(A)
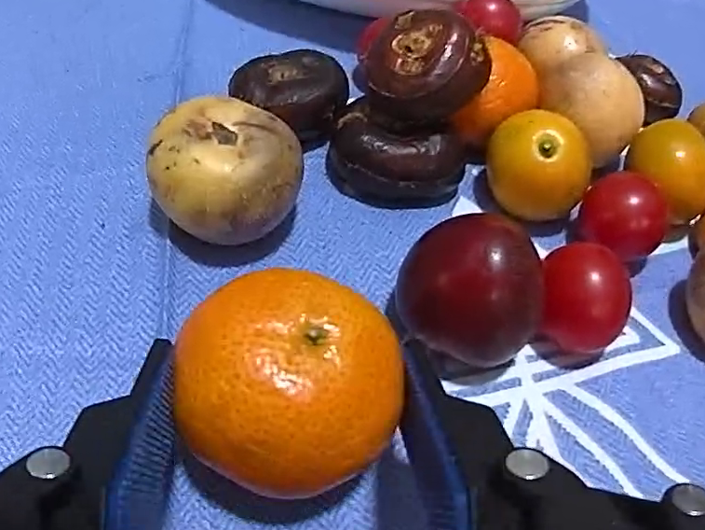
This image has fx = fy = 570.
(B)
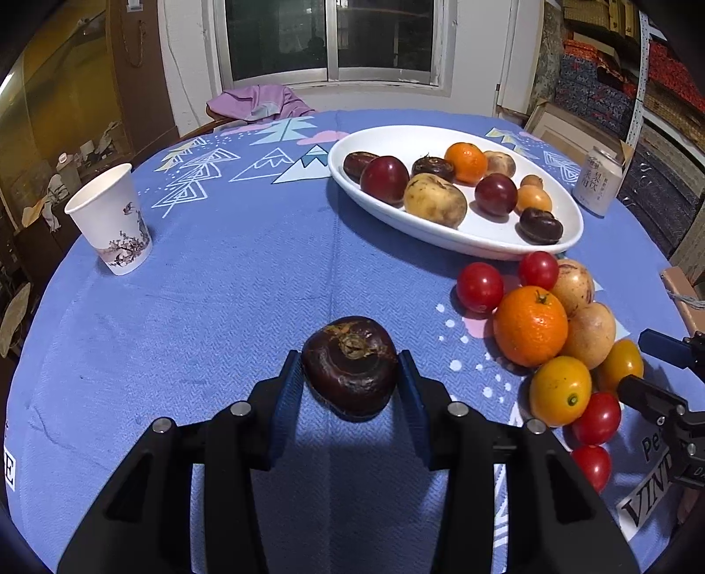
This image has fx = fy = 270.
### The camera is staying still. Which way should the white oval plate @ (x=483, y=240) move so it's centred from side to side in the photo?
left

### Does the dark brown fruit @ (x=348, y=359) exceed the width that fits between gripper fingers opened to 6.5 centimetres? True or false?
false

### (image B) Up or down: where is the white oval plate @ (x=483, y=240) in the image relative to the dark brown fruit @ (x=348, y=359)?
up

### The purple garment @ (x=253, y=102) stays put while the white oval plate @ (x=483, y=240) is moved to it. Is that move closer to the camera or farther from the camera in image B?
farther

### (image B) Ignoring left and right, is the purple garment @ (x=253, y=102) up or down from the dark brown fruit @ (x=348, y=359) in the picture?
up

